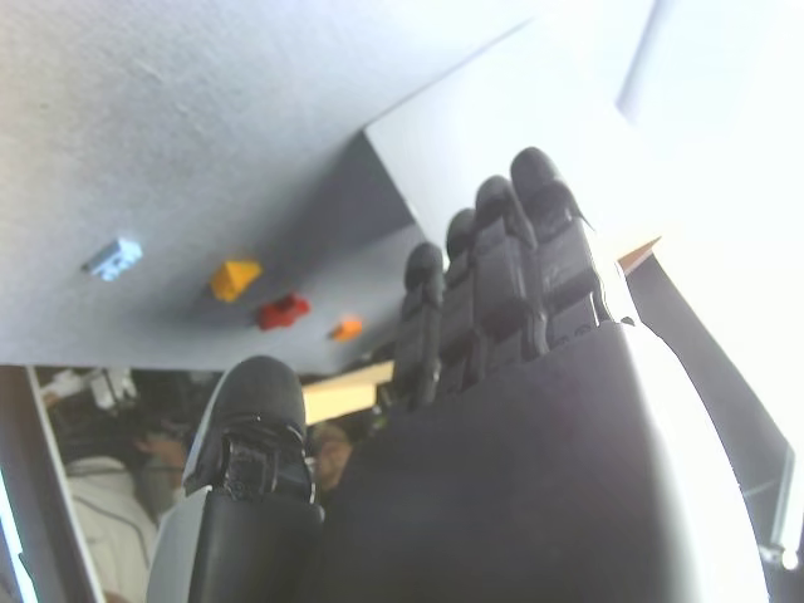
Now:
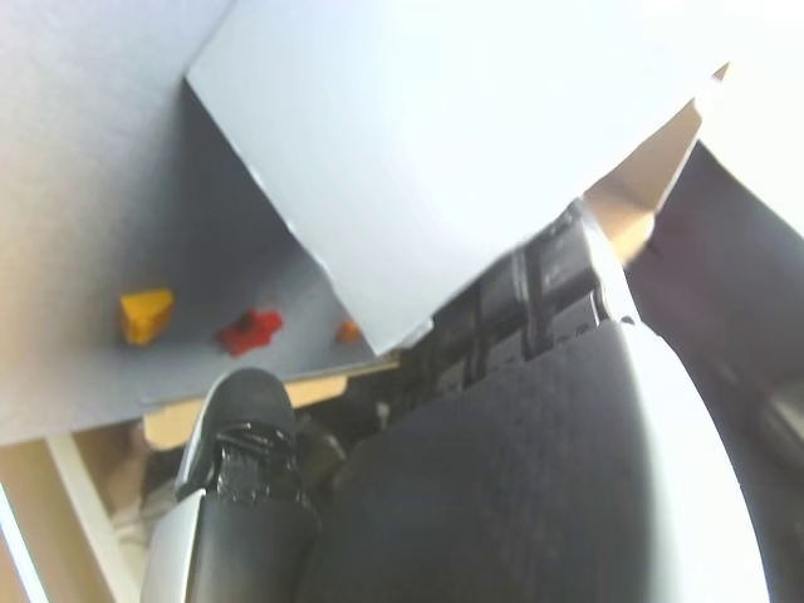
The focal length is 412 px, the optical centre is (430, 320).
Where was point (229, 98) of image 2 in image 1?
[397, 154]
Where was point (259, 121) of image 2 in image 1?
[418, 174]
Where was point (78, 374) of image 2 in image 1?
[154, 317]
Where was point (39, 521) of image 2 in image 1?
[18, 459]
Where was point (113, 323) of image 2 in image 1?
[208, 280]
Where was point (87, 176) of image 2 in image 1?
[272, 174]
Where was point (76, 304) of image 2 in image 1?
[198, 259]
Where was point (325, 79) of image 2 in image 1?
[468, 163]
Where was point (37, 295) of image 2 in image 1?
[182, 246]
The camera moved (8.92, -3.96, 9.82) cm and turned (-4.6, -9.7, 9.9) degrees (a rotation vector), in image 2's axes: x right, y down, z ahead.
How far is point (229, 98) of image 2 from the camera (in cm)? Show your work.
Same point in image 1: (397, 154)
Lens distortion: small
With the camera's turn undone = (397, 154) rotated by (4.6, 9.7, -9.9) degrees = (435, 118)
Disparity in x = 435 − 229 = 206 px
Pixels from centre = 435 − 430 = 5 px
Depth = (focal length × move right − pixels from centre × move ahead) / disparity = (412 × 8.92 − 5 × 9.82) / 206 = (3675.04 − 49.1) / 206 = 3625.94 / 206 = 17.6 cm
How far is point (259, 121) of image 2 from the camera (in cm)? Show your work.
Same point in image 1: (418, 174)
Lens distortion: small
With the camera's turn undone = (418, 174) rotated by (4.6, 9.7, -9.9) degrees = (460, 133)
Disparity in x = 460 − 259 = 201 px
Pixels from centre = 460 − 430 = 30 px
Depth = (focal length × move right − pixels from centre × move ahead) / disparity = (412 × 8.92 − 30 × 9.82) / 201 = (3675.04 − 294.6) / 201 = 3380.44 / 201 = 16.8 cm
